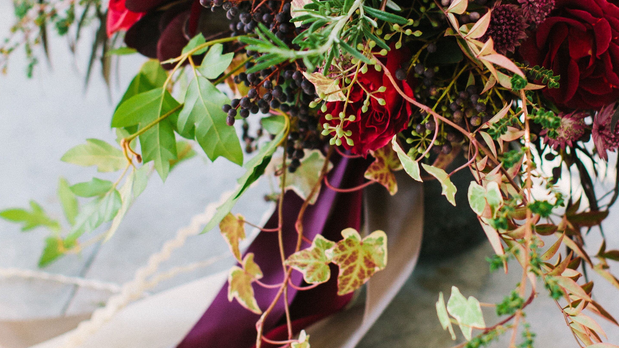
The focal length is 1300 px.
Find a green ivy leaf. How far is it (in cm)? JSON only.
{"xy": [208, 121], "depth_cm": 68.0}
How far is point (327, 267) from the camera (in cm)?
66.3
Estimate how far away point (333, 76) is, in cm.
64.7
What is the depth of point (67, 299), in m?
0.902
